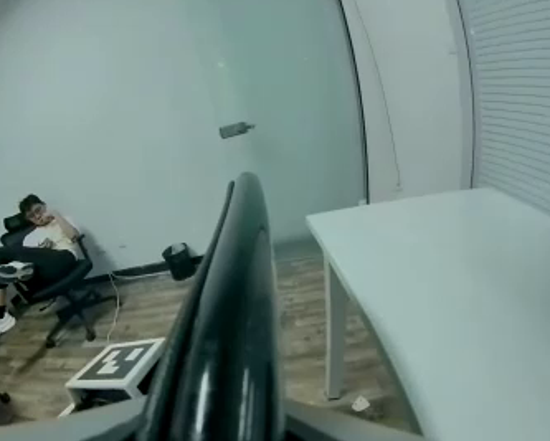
<question>Is it the spot at pixel 403,245 or the spot at pixel 374,94 that's farther from the camera?</question>
<answer>The spot at pixel 374,94.</answer>
<question>Is it the spot at pixel 304,270 or the spot at pixel 408,286 that's farther from the camera?</question>
<answer>The spot at pixel 304,270.</answer>
<question>Is it the spot at pixel 119,222 or the spot at pixel 355,106 that's farther from the camera?</question>
<answer>The spot at pixel 119,222.</answer>
<question>What's the depth of the spot at pixel 294,393 in this frame? Use meters.</question>
<answer>0.91 m.</answer>
<question>Roughly how far is the spot at pixel 403,245 from the spot at pixel 374,94 in the actual scene? Use meters.</question>
<answer>1.74 m.</answer>
<question>How far apart are the spot at pixel 119,222 and the spot at pixel 408,286 in real space, point to point? Use meters.</question>
<answer>2.12 m.</answer>
